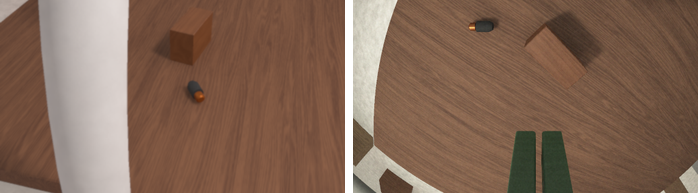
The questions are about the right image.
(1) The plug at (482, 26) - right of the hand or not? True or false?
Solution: False
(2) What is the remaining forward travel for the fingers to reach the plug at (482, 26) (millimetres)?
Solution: 215
